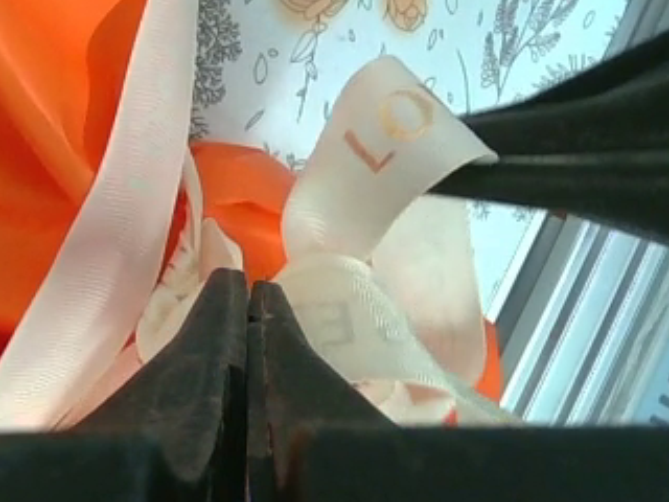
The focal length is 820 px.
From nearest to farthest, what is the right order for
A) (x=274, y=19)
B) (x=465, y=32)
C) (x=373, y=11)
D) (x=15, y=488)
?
(x=15, y=488)
(x=274, y=19)
(x=373, y=11)
(x=465, y=32)

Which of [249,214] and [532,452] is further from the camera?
[249,214]

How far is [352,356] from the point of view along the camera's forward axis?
0.145 m

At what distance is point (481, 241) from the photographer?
1.046ft

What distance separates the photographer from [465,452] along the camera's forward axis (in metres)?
0.035

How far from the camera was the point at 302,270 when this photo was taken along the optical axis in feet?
0.527

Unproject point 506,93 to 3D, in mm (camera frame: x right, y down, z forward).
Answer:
(63, -59, 308)

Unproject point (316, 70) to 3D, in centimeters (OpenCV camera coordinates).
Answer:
(-0.6, -5.7, 25.6)

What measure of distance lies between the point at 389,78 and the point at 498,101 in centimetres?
15.6

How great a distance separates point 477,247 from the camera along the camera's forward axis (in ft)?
1.046

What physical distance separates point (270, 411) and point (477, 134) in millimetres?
82

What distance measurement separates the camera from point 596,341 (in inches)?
14.93

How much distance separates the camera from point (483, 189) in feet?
0.503

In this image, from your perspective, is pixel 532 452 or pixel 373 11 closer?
pixel 532 452

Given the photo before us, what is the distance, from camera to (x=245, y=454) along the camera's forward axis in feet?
0.267

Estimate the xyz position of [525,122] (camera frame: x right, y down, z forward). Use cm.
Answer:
(3.3, -2.3, 14.7)

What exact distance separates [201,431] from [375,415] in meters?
0.018

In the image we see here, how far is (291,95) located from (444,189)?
0.350ft

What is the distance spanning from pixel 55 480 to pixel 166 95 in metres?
0.131

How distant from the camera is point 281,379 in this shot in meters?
0.096

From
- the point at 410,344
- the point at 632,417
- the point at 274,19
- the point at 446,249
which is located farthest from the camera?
the point at 632,417

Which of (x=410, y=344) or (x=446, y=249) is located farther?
(x=446, y=249)

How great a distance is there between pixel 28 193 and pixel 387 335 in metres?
0.086
